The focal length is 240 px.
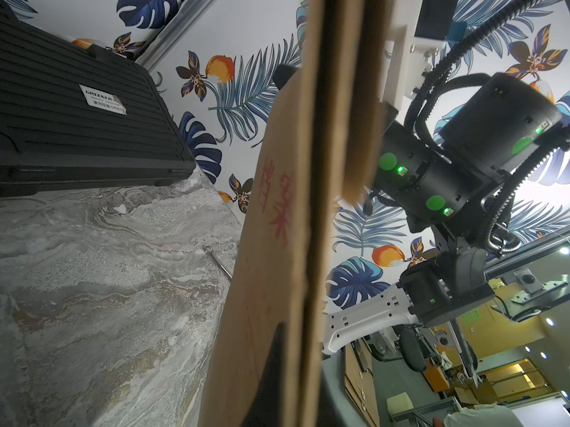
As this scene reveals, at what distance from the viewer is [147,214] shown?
48.8cm

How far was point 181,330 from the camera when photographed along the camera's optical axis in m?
0.437

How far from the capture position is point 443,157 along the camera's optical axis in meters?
0.210

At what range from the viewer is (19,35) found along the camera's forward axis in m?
0.350

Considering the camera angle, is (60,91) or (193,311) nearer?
(60,91)

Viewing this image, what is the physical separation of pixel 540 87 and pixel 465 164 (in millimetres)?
621

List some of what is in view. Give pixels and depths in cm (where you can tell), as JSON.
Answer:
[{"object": "black tool case", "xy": [51, 111], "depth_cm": 33.9}, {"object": "bag", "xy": [284, 221]}]

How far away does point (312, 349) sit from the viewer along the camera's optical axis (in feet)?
0.259

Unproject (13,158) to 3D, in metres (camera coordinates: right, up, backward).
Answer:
(-0.306, 0.058, -0.281)

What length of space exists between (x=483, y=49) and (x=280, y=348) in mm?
786

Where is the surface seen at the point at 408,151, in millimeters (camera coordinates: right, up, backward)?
(110, 53, -207)

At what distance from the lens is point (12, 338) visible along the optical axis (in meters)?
0.274

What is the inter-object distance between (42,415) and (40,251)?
0.570ft

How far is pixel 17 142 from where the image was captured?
288mm

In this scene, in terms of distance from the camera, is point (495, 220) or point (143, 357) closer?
point (495, 220)

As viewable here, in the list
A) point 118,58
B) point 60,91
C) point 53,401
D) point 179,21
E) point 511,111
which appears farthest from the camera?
point 179,21

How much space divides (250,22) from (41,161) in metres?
0.579

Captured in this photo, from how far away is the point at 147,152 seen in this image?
45.5 centimetres
